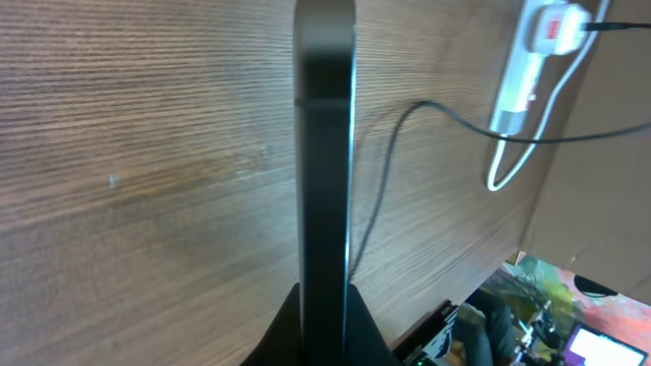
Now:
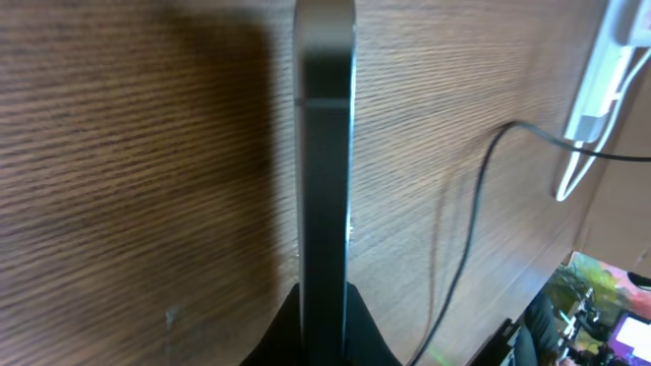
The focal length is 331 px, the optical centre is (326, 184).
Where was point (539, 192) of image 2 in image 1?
[470, 177]
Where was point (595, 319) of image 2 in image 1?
[551, 330]
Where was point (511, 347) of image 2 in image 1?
[447, 323]
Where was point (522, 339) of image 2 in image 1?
[478, 339]
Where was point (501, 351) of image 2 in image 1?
[438, 325]
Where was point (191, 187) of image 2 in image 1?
[134, 83]
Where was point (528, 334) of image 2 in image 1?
[485, 338]
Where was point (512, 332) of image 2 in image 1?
[449, 312]
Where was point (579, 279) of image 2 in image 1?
[539, 291]
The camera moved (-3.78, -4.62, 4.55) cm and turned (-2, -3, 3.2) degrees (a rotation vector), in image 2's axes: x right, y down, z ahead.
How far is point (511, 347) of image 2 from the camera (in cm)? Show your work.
Same point in image 1: (447, 323)
Lens distortion: small
Corrected for the turn = (447, 323) rotated by (2, 3, -3.2) degrees = (473, 305)
Parallax in y = 305 - 347 = -42 px
Pixels from centre = 305 - 184 = 121 px
Depth = (focal length · move down - pixels from centre · move ahead) / parallax = (331 · (-4.62) - 121 · 4.55) / (-42) = (-1529.22 - 550.55) / (-42) = -2079.77 / (-42) = 49.5 cm
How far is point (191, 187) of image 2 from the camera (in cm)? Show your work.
Same point in image 1: (134, 83)
Lens distortion: small
Corrected for the turn = (134, 83) rotated by (2, 3, -3.2) degrees = (149, 84)
Parallax in y = 84 - 187 = -103 px
Pixels from centre = 84 - 184 = -100 px
Depth = (focal length · move down - pixels from centre · move ahead) / parallax = (331 · (-4.62) - (-100) · 4.55) / (-103) = (-1529.22 - (-455)) / (-103) = -1074.22 / (-103) = 10.4 cm
